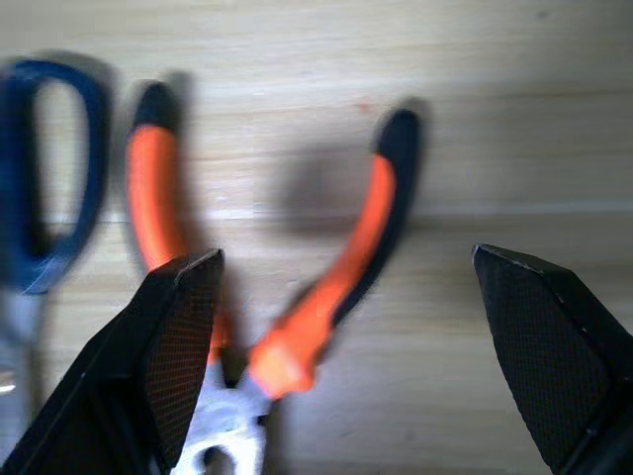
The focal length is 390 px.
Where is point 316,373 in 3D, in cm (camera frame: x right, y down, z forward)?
(0.2, 4.3, 12.2)

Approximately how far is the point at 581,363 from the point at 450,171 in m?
0.07

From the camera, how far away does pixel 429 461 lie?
119mm

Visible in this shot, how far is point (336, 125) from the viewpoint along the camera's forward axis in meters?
0.12

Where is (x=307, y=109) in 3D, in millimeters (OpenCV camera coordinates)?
(-1, -41, 124)

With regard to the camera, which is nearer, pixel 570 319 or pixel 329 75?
pixel 570 319

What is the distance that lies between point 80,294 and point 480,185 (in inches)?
5.32

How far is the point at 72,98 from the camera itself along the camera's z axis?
0.442 feet

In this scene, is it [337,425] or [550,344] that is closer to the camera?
[550,344]

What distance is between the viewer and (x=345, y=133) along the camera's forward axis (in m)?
0.12

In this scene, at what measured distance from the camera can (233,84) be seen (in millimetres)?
127

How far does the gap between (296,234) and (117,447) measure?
0.08 metres

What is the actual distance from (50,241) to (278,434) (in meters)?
0.10

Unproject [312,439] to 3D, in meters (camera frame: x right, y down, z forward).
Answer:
(0.000, 0.064, 0.122)

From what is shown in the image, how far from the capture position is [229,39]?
128 millimetres

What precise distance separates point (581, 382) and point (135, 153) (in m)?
0.13

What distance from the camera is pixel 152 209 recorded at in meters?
0.12

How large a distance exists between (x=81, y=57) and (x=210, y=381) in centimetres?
11.8

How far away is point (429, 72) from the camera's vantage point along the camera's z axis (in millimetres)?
119

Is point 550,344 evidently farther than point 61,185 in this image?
No

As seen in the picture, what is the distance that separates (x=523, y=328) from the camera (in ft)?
0.26
